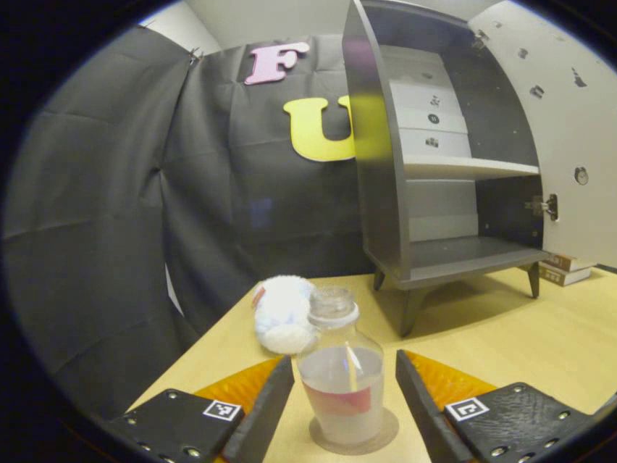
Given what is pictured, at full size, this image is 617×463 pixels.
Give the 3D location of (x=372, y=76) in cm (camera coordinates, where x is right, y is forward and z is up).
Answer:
(10.5, 33.3, 33.7)

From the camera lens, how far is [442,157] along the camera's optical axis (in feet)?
1.075

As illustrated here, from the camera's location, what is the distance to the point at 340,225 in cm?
80.9

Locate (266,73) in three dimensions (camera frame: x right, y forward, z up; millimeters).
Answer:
(-227, 820, 820)

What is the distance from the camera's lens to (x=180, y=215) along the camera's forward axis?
0.833 metres

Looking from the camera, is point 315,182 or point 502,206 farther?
point 315,182

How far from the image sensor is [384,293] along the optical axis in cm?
59.5

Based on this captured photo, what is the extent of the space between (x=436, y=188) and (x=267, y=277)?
0.682 metres

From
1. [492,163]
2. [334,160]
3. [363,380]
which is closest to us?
[363,380]

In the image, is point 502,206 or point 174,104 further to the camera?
point 174,104

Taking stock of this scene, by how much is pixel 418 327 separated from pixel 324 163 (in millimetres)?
657

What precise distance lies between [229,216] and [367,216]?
1.719 ft

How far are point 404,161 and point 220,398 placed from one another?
1.271 ft

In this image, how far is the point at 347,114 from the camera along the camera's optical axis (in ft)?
2.545

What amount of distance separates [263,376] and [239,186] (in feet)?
2.651

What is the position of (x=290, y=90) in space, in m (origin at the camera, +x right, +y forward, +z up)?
(-0.100, 0.807, 0.668)

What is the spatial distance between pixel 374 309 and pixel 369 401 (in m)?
0.400

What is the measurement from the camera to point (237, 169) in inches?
32.53

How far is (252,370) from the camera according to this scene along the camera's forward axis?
0.383 ft

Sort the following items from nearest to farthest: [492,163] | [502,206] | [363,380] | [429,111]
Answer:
[363,380] < [492,163] < [502,206] < [429,111]

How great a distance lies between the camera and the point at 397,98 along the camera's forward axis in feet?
1.931

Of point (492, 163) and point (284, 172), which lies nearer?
point (492, 163)

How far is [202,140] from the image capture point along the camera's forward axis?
2.694ft
